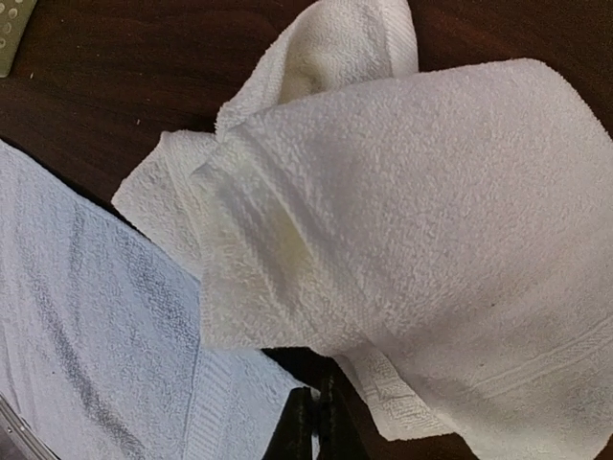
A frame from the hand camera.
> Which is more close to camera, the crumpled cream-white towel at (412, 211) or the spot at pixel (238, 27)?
crumpled cream-white towel at (412, 211)
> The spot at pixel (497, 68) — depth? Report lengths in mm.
95
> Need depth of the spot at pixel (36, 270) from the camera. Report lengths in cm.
18.9
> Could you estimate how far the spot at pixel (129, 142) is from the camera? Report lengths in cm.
15.4
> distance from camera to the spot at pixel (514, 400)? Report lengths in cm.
8.4
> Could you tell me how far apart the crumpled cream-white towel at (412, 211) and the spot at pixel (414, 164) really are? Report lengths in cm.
1.4
